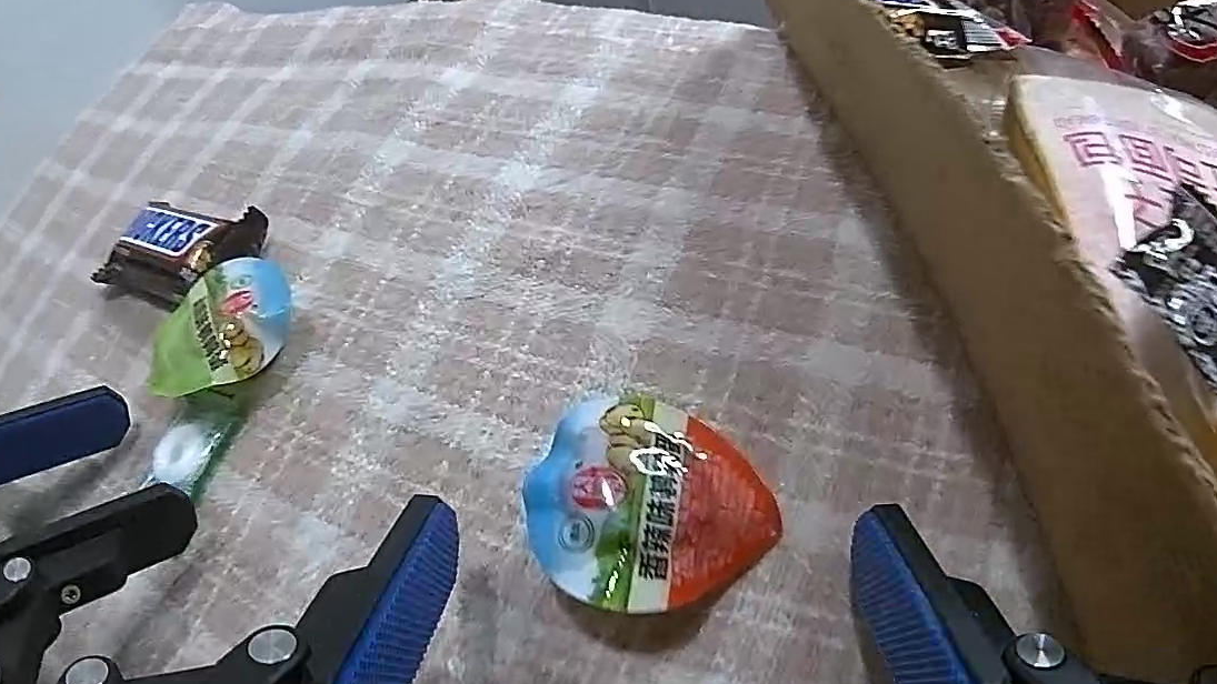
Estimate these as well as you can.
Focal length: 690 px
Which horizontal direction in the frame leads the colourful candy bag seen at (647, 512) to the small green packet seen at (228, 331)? left
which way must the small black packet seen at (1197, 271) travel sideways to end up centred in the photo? left
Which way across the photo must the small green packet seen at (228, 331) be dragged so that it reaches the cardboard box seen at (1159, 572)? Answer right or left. right
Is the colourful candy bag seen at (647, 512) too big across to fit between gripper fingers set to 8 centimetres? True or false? false
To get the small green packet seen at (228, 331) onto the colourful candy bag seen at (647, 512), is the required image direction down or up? down
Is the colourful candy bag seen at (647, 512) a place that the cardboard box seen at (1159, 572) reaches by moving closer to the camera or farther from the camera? farther
